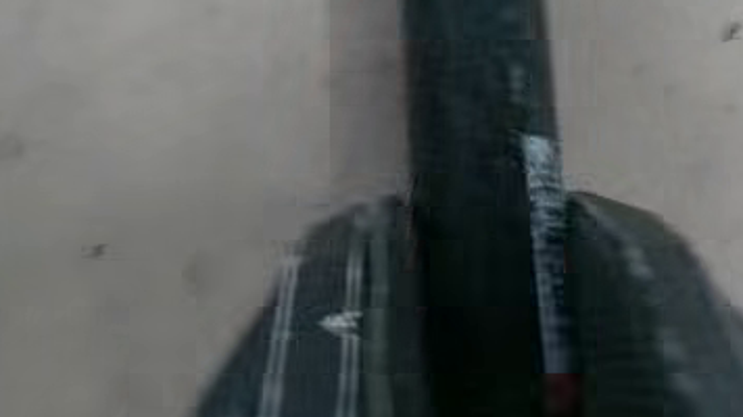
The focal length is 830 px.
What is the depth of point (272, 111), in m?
0.108
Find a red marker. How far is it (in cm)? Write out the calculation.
Position in the image: (470, 36)
Edge pixels: (408, 78), (549, 66)
Size in the image = √((549 − 408)² + (78 − 66)²) = 142 px
True size ≈ 1.7 cm
Distance from the camera = focal length × true size / size in the image = 830 × 1.7 / 142 = 9.9 cm
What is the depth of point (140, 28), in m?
0.109
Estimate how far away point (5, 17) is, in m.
0.107
